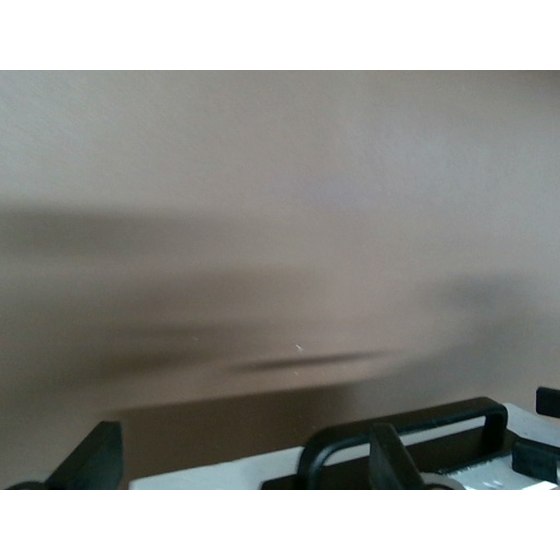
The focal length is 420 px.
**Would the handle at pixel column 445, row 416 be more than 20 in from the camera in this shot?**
No

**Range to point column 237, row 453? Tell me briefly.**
About 15.2 in.

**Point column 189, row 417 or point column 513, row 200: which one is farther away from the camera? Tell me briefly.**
Point column 513, row 200 is farther.

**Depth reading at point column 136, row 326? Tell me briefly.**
Roughly 12.1 in from the viewpoint.

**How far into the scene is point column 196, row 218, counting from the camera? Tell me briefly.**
Its depth is about 12.2 in.

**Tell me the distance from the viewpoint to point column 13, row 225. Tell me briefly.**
I'd estimate 9.9 in.

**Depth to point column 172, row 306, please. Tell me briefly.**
Estimated at 12.5 in.

